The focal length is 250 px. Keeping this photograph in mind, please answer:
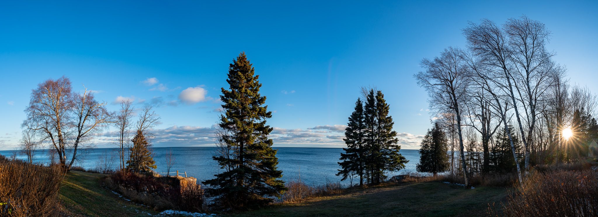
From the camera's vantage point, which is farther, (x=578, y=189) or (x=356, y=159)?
(x=356, y=159)

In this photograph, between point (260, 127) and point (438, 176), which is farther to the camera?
point (438, 176)

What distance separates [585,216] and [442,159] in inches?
1548

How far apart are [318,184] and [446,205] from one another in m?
21.9

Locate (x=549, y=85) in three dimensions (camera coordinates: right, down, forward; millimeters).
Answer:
(13817, -1282, 13945)

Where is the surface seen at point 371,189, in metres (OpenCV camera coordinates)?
(7.46, 8.30, 25.94)

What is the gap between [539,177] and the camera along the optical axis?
8.22 metres

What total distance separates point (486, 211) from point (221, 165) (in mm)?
14086

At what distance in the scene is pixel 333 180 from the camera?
130ft

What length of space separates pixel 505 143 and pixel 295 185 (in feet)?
97.4

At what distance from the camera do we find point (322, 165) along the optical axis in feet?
215

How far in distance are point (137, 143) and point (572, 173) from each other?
35.2 m

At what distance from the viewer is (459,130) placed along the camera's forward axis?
20.2 m

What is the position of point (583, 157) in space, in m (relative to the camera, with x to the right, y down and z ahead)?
(36.50, 6.31, 32.38)

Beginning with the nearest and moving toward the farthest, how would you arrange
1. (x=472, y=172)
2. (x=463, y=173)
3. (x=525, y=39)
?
(x=525, y=39)
(x=463, y=173)
(x=472, y=172)

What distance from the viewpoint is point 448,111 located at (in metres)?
22.0

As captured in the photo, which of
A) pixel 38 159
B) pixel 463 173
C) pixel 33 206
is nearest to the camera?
pixel 33 206

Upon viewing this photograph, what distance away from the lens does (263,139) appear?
1762 centimetres

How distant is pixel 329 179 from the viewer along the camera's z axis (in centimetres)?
3991

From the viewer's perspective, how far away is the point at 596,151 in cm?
3303

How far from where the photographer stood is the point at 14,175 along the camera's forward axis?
625cm

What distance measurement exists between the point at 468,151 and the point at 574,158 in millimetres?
12232

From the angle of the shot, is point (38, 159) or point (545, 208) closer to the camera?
point (545, 208)
